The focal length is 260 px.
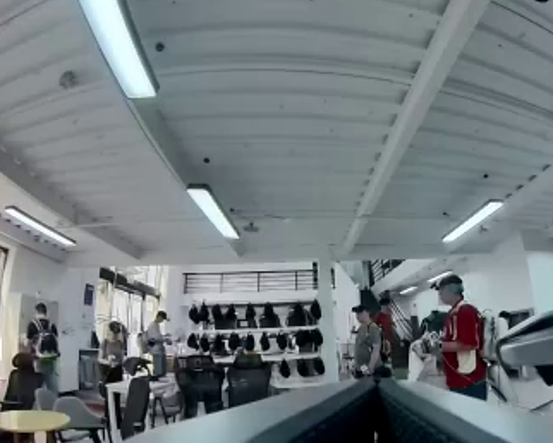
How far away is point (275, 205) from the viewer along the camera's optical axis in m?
3.398

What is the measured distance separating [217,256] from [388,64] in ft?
13.384

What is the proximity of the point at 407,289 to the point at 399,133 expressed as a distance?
4148 mm

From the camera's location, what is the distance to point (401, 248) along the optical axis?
14.717 feet

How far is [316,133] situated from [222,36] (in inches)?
41.06

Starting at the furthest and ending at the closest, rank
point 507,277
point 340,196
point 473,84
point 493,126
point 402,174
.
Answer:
point 507,277 → point 340,196 → point 402,174 → point 493,126 → point 473,84

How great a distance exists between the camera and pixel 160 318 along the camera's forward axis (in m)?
5.077

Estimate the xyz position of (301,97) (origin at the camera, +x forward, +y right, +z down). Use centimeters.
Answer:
(187.1, 14.1, -91.1)

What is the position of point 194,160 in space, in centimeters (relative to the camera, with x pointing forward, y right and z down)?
(262.1, -79.1, -58.2)

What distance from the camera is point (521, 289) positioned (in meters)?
3.189

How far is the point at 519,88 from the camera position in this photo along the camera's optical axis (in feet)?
4.330

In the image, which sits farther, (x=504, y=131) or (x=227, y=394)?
(x=227, y=394)

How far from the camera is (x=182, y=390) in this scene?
2.512 m

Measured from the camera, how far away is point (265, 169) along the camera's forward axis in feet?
8.922

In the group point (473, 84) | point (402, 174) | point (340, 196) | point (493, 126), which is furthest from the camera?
point (340, 196)

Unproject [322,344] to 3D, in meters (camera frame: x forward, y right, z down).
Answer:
(3.603, 0.598, 1.831)

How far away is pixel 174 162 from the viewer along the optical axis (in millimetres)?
2378

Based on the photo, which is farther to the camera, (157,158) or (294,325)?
(294,325)

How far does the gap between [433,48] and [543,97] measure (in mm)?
1152

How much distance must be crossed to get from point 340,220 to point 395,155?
1.801 metres

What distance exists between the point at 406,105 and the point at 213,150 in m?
1.682

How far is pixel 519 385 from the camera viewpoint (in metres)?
2.425

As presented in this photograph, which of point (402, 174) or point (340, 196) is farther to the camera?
point (340, 196)
